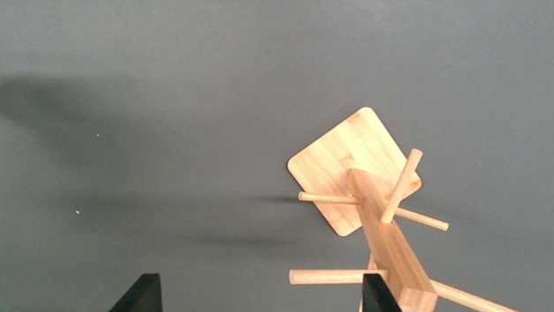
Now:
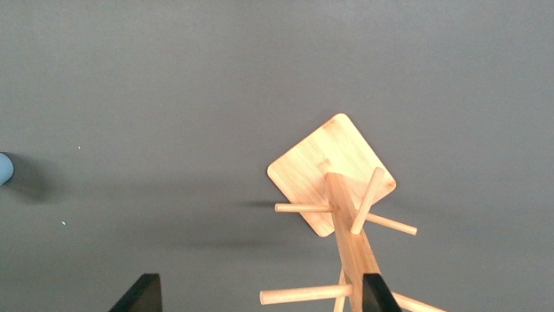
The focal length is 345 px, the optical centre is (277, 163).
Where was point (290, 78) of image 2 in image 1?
[315, 70]
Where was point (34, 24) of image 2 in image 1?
[61, 9]
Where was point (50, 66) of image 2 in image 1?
[74, 51]
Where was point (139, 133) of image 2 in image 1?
[159, 122]
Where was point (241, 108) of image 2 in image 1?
[264, 99]
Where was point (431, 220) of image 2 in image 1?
[456, 223]
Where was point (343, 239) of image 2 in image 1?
[372, 228]
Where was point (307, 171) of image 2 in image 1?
[329, 166]
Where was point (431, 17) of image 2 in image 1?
[462, 10]
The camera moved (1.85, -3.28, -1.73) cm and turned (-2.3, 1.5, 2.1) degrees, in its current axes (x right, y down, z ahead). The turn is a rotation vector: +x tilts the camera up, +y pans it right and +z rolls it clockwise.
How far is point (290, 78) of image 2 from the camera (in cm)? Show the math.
Same point in image 1: (315, 70)
Lens distortion: small
With the camera's turn undone = (315, 70) rotated by (2.3, -1.5, -2.1) degrees = (303, 54)
Parallax in y = 54 - 78 = -24 px
Pixels from centre = 54 - 163 = -109 px
Depth = (focal length * move down - pixels from centre * move ahead) / parallax = (345 * (-3.28) - (-109) * (-1.73)) / (-24) = (-1131.6 - 188.57) / (-24) = -1320.17 / (-24) = 55.0 cm
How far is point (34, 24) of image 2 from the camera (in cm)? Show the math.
Same point in image 1: (61, 9)
Lens distortion: small
With the camera's turn undone = (61, 9) rotated by (2.3, -1.5, -2.1) degrees = (38, -2)
Parallax in y = -2 - 24 = -26 px
Pixels from centre = -2 - 163 = -165 px
Depth = (focal length * move down - pixels from centre * move ahead) / parallax = (345 * (-3.28) - (-165) * (-1.73)) / (-26) = (-1131.6 - 285.45) / (-26) = -1417.05 / (-26) = 54.5 cm
